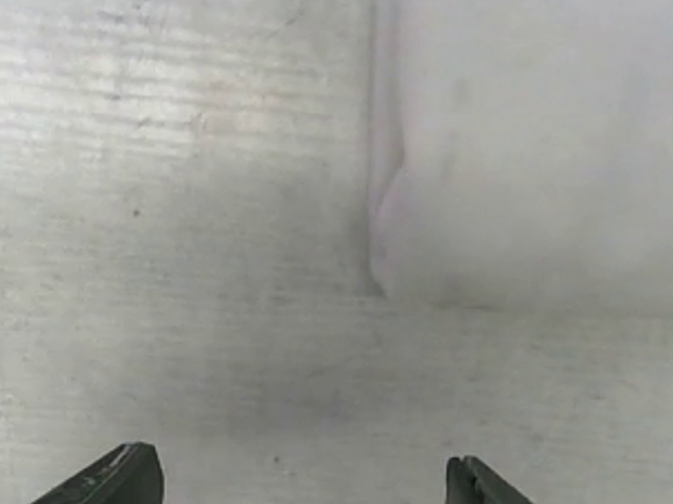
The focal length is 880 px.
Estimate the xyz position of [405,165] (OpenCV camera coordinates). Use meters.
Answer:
(0.017, -0.021, 0.220)

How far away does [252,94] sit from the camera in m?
0.21

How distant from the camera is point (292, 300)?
0.22 m

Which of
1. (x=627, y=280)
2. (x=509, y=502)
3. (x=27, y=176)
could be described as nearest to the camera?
(x=509, y=502)

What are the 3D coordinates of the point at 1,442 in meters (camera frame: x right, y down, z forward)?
(-0.083, 0.047, 0.211)

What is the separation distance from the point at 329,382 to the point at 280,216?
0.04m

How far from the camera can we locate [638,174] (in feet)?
0.72

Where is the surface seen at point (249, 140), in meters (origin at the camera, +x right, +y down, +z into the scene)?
(-0.021, -0.026, 0.215)

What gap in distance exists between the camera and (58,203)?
0.687 ft

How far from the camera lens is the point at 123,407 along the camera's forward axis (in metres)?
0.21

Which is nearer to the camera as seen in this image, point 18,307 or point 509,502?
point 509,502

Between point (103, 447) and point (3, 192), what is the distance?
0.07 metres

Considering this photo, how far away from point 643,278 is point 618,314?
0.037 ft

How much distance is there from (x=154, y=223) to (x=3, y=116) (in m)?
0.04

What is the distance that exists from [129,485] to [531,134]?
134 mm

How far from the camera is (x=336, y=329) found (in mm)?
222

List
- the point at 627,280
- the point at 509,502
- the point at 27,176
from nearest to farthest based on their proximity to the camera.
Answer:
the point at 509,502
the point at 27,176
the point at 627,280

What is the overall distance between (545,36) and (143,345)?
0.12 metres

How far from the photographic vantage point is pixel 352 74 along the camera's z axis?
0.22 m

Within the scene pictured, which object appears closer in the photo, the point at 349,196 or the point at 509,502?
the point at 509,502

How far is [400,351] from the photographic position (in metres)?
0.23

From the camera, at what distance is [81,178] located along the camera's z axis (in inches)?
8.26
